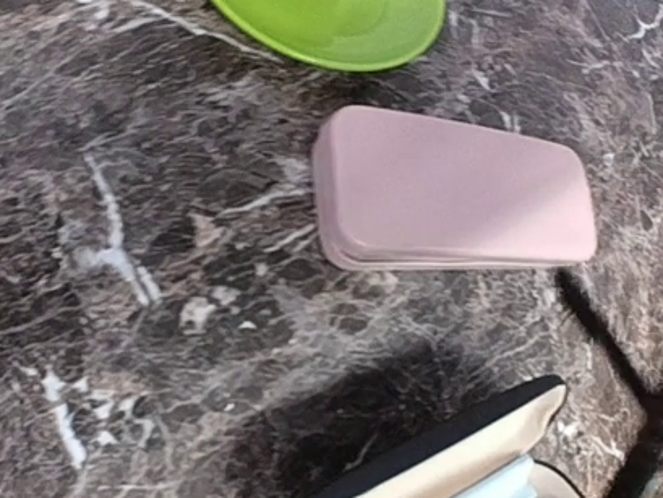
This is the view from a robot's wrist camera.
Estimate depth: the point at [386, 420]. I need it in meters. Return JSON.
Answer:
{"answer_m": 0.250}
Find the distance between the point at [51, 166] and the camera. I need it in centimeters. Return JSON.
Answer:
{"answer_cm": 21.3}
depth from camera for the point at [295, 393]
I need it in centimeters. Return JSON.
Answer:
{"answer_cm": 23.5}
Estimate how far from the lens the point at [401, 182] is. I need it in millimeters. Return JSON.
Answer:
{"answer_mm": 245}
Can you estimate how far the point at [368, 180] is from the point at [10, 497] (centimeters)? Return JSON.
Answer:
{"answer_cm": 19.8}
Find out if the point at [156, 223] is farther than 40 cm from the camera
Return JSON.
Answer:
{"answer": false}
